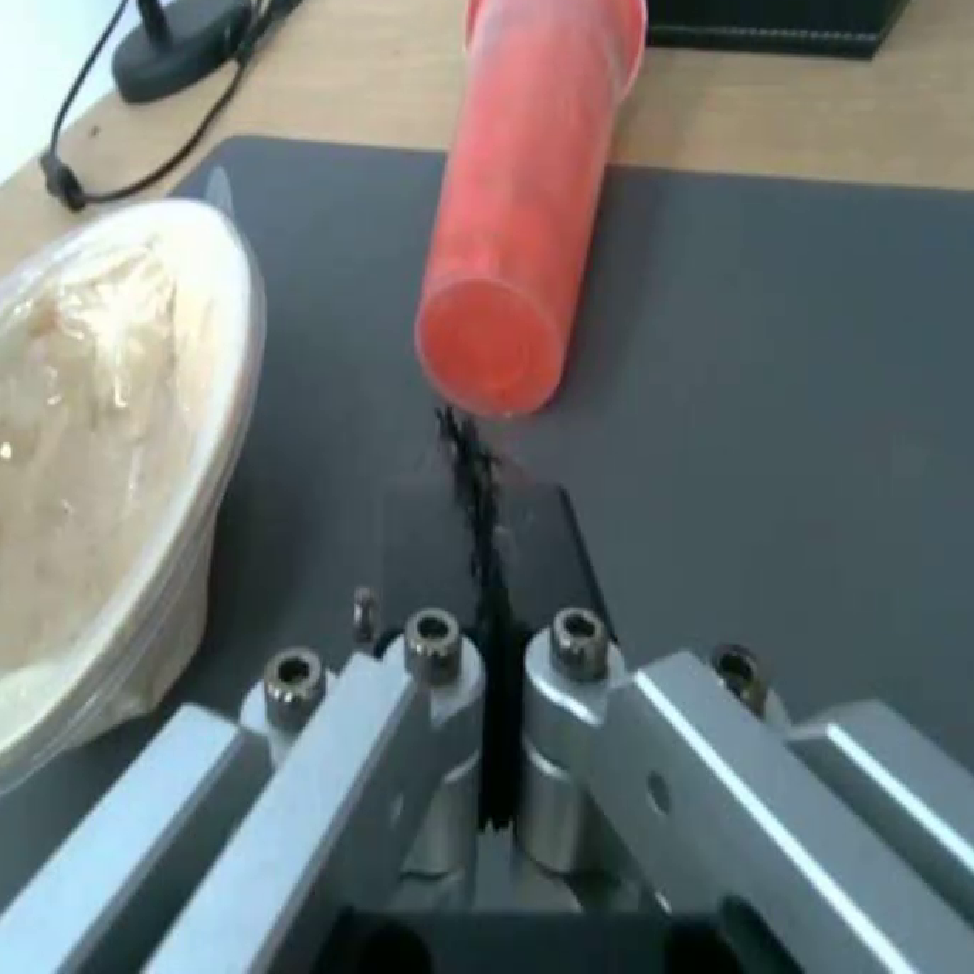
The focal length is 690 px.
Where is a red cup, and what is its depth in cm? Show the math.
Location: (553, 19)
Edges: (447, 166), (598, 191)
Apparent size = sqrt((598 - 447)^2 + (191 - 166)^2) = 153 px
Real size ≈ 6.0 cm
Distance = focal length * real size / apparent size = 690 * 6.0 / 153 = 27.1 cm
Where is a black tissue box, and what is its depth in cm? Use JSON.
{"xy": [832, 4], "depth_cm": 34.1}
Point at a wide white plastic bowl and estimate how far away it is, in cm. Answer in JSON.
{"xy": [0, 621], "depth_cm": 23.6}
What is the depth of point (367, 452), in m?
0.288
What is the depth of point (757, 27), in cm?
36.8
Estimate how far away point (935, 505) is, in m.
0.205
